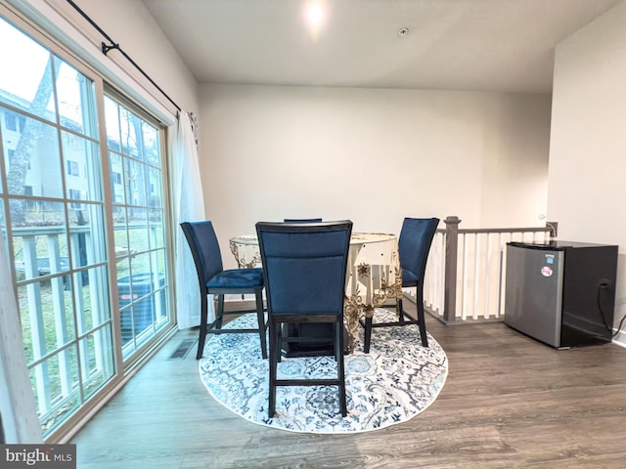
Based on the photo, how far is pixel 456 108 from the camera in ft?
11.2

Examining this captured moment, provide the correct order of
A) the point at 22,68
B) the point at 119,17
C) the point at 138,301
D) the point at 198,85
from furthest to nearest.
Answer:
the point at 198,85
the point at 138,301
the point at 119,17
the point at 22,68

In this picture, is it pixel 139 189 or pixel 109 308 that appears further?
pixel 139 189

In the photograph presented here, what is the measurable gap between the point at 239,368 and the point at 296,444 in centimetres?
76

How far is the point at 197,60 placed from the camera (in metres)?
2.64

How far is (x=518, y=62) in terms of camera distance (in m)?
2.73

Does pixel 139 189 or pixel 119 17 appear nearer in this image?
pixel 119 17

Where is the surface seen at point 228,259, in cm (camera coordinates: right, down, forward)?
(-111, 33, 334)

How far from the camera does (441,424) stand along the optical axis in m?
1.32

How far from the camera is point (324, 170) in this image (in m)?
3.33

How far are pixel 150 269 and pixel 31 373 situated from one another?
1101 mm

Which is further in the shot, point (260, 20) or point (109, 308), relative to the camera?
point (260, 20)

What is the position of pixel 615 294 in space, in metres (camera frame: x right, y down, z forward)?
(2.55, 0.51, 2.15)

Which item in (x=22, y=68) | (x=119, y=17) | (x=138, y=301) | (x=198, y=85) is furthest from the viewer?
(x=198, y=85)

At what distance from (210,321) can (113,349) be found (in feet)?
2.99

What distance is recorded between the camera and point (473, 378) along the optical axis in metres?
1.68

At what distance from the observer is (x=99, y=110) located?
1.51 m

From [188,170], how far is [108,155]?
807mm

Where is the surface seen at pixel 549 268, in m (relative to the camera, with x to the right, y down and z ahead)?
(1.92, 0.27, 2.07)

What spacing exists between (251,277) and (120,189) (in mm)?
1139

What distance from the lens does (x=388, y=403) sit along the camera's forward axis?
1.46 meters

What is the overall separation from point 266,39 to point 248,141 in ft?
3.75

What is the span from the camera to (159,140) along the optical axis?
2361 millimetres
